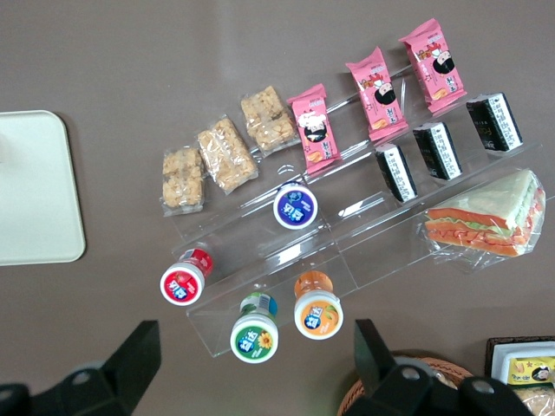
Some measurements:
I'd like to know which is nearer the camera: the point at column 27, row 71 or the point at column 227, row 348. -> the point at column 227, row 348
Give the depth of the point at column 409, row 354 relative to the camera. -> 0.638 metres
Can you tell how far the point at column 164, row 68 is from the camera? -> 0.548 metres
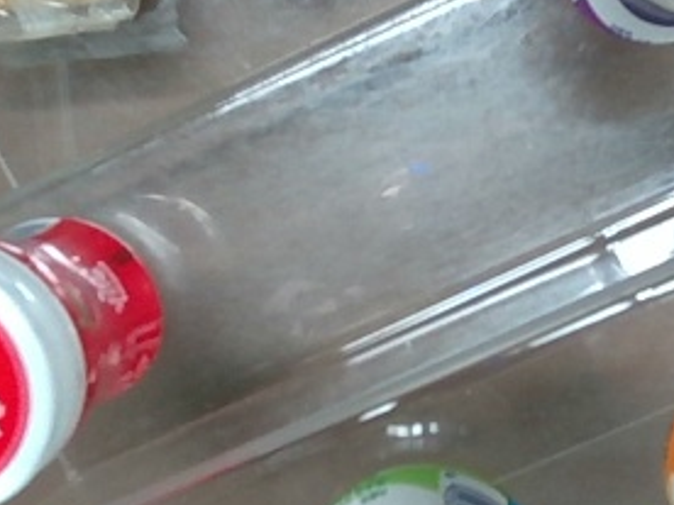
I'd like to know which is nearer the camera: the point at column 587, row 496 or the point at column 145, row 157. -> the point at column 587, row 496
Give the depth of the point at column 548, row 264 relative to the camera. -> 0.334 metres
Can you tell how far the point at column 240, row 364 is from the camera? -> 0.353 metres
